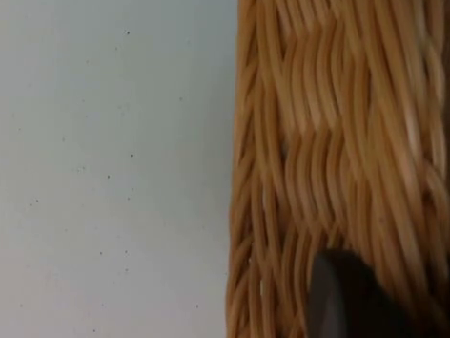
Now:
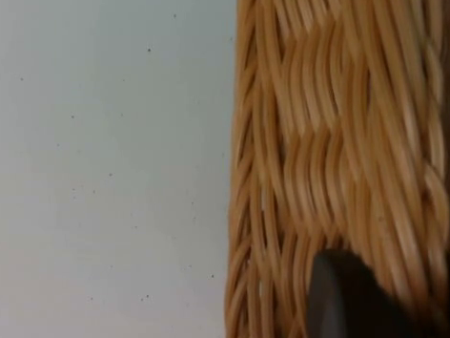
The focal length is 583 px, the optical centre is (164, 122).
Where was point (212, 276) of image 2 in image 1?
[105, 172]
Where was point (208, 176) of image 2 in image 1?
[96, 68]
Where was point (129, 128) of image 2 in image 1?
[1, 16]
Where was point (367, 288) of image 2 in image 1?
on the gripper
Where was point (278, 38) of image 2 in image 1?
moved
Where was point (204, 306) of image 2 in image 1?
[98, 203]
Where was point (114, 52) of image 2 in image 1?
out of view
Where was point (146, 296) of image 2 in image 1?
[32, 197]
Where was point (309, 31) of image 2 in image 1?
moved
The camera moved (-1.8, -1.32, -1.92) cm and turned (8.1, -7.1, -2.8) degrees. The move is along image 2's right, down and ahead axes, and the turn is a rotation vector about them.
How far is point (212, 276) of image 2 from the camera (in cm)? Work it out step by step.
In image 1: (105, 172)
Lens distortion: small
With the camera's turn undone = (105, 172) rotated by (-8.1, 7.1, 2.8) degrees = (173, 255)
Shift in x = 173 - 212 = -39 px
Pixels from centre = 173 - 164 = 9 px
Depth = (focal length * move right - pixels from centre * move ahead) / shift = (583 * (-1.8) - 9 * (-1.92)) / (-39) = (-1049.4 - (-17.28)) / (-39) = -1032.12 / (-39) = 26.5 cm
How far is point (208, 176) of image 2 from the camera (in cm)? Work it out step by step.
In image 1: (96, 68)
Lens distortion: small
With the camera's turn undone = (96, 68) rotated by (-8.1, 7.1, 2.8) degrees = (169, 149)
Shift in x = 169 - 208 = -39 px
Pixels from centre = 169 - 164 = 5 px
Depth = (focal length * move right - pixels from centre * move ahead) / shift = (583 * (-1.8) - 5 * (-1.92)) / (-39) = (-1049.4 - (-9.6)) / (-39) = -1039.8 / (-39) = 26.7 cm
